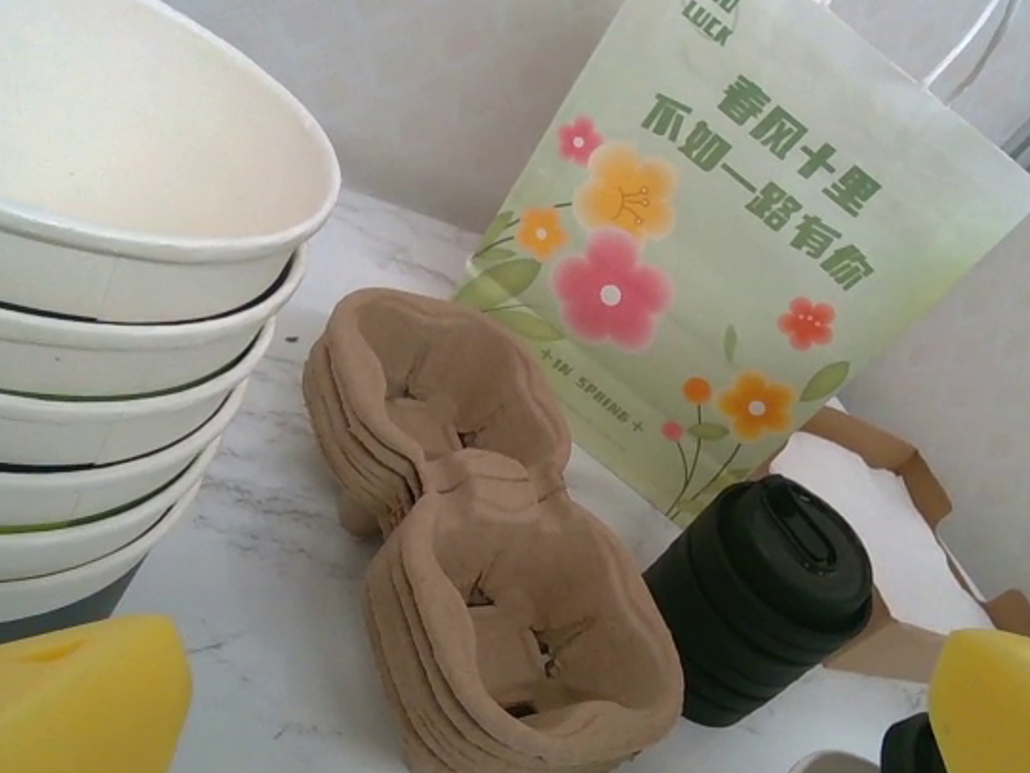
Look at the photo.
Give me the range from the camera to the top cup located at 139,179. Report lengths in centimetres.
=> 16.1 cm
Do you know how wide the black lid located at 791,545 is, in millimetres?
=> 79 mm
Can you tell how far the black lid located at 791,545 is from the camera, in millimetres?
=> 337 mm
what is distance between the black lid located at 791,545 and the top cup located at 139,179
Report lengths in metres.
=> 0.285 m
